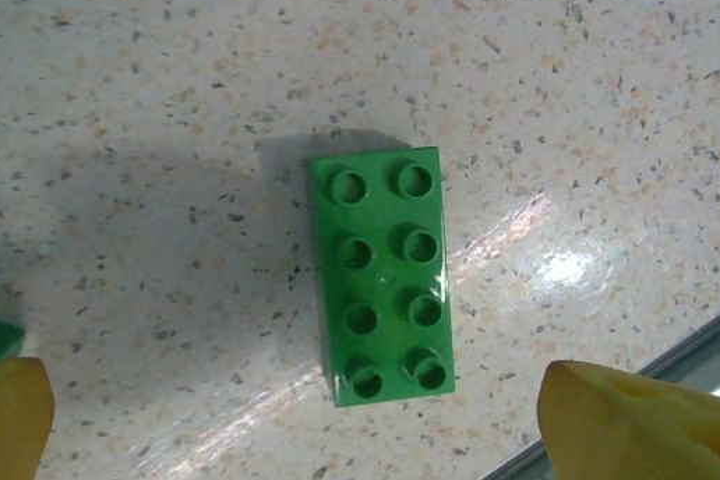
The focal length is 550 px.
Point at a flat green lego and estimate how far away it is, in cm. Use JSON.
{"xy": [383, 275], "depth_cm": 13.3}
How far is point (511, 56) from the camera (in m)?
0.15
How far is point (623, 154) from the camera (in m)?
0.16
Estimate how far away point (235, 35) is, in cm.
14.5
